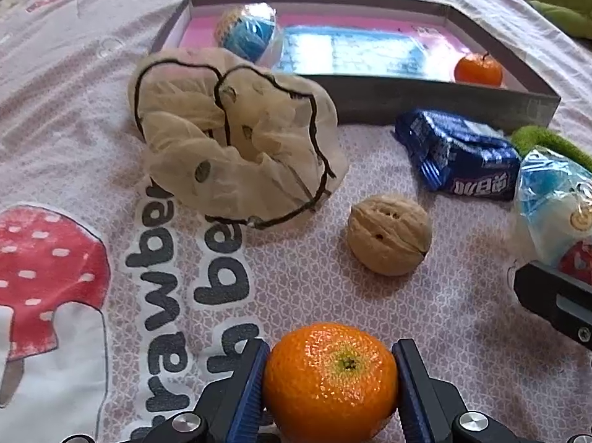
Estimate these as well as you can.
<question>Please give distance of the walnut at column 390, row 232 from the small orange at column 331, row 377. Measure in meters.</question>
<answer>0.066</answer>
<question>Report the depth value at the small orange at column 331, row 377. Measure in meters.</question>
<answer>0.097</answer>
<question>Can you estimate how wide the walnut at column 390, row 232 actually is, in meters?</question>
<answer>0.034</answer>
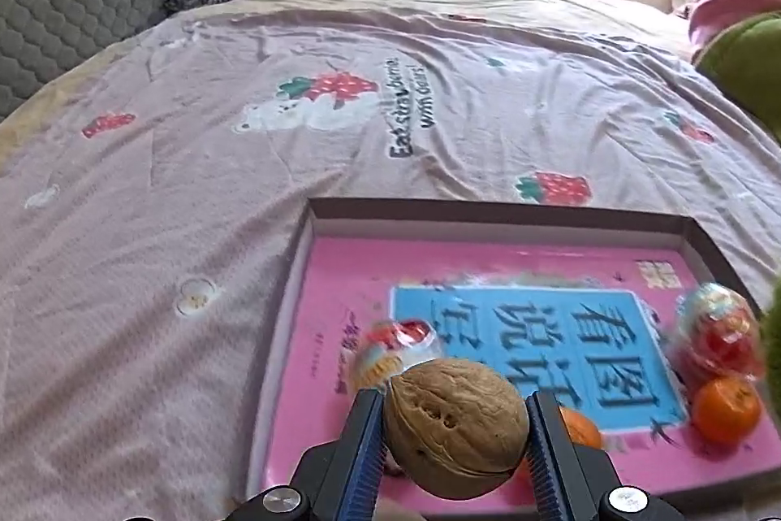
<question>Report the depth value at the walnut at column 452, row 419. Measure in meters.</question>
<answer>0.103</answer>
